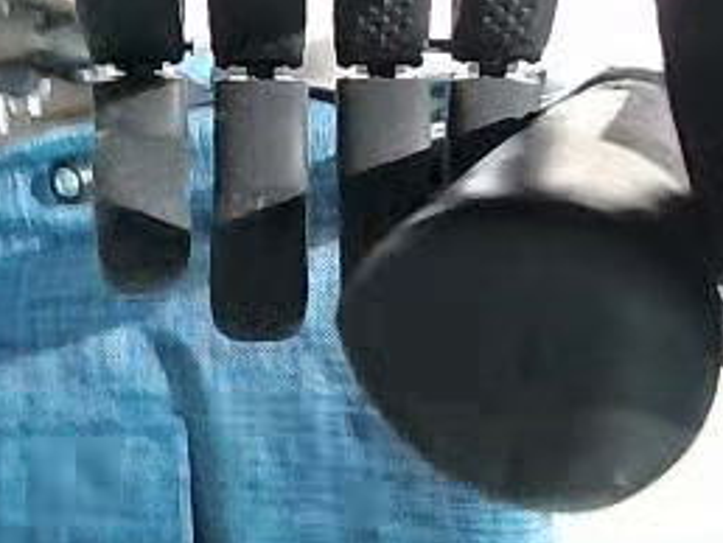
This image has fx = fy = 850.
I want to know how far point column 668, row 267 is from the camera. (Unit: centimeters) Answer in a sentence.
The depth of point column 668, row 267 is 7.4cm.

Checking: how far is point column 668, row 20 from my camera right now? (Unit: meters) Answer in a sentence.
The range from the camera to point column 668, row 20 is 0.073m.

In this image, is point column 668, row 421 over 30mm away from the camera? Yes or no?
yes

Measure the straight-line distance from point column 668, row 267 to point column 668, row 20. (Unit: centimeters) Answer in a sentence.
The 3D distance between point column 668, row 267 and point column 668, row 20 comes to 2.2cm.

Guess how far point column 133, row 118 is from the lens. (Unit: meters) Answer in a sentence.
Looking through the camera, point column 133, row 118 is about 0.137m away.

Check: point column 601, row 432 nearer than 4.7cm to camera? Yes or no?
no

